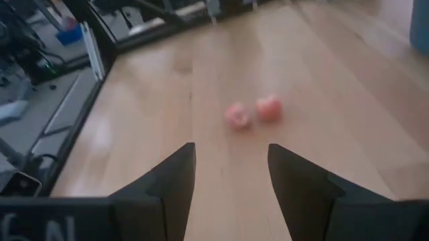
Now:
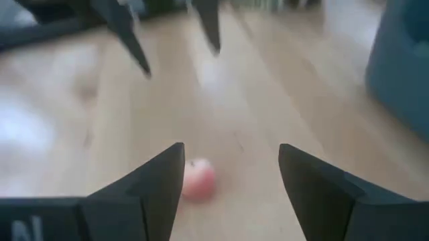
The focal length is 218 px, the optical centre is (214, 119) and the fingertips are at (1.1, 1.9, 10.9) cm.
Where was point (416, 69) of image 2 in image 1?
out of view
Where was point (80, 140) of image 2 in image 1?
[185, 98]
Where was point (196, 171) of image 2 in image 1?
[268, 101]
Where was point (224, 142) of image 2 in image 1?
[287, 90]
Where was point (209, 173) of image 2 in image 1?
[277, 101]
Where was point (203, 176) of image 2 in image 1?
[273, 103]
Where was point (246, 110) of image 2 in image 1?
[301, 70]
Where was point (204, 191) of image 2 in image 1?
[274, 114]
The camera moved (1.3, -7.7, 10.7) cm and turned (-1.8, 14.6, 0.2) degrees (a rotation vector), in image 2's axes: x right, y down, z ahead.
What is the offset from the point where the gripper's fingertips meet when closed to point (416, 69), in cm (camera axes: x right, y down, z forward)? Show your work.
In image 1: out of view, so can't triangulate
Depth by eye ≈ 17.7 cm
Right of the camera ≈ 16.6 cm
Down from the camera ≈ -4.1 cm
From the fingertips = (right, down, depth) - fingertips = (16.6, -4.1, 17.7) - (1.1, 1.9, 10.9) = (15.5, -6.0, 6.8) cm
Between the fingers? no
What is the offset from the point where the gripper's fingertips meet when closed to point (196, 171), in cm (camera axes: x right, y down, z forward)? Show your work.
In image 1: (268, 101)
Lens distortion: small
With the camera's turn undone = (268, 101) rotated by (1.8, -14.6, -0.2) degrees = (211, 95)
Shift in y = 95 - 171 = -76 px
Pixels from centre = 95 - 119 = -24 px
Depth = (focal length × move down - pixels from centre × move ahead) / shift = (218 × (-7.7) - (-24) × 10.7) / (-76) = (-1678.6 - (-256.8)) / (-76) = -1421.8 / (-76) = 18.7 cm
Right of the camera = (x - centre x) × depth / focal length = (196 - 214) × 18.7 / 218 = -1.5 cm
Down from the camera = (y - centre y) × depth / focal length = (171 - 119) × 18.7 / 218 = 4.5 cm
From the fingertips = (right, down, depth) - fingertips = (-1.5, 4.5, 18.7) - (1.1, 1.9, 10.9) = (-2.6, 2.6, 7.8) cm
Between the fingers? no
